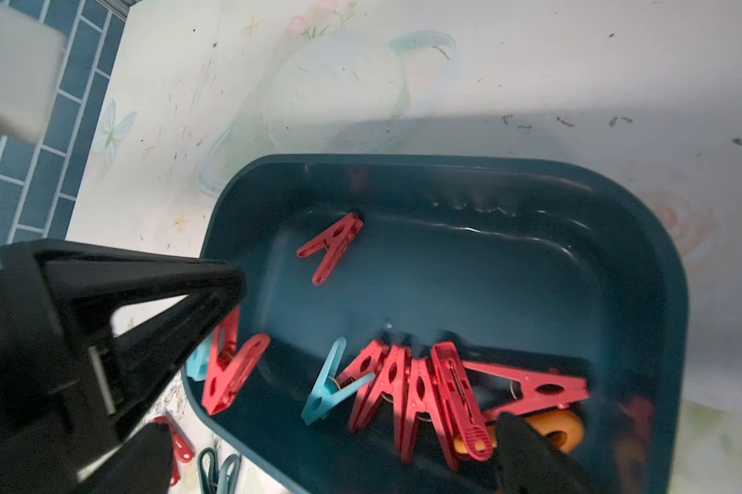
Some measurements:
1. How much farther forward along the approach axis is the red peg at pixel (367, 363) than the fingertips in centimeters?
10.0 cm
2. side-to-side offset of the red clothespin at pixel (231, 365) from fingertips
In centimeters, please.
Left: 5.8 cm
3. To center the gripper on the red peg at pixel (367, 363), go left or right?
Right
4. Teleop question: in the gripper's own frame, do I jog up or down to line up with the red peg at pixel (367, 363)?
Down
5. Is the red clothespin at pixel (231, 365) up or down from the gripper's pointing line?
Down
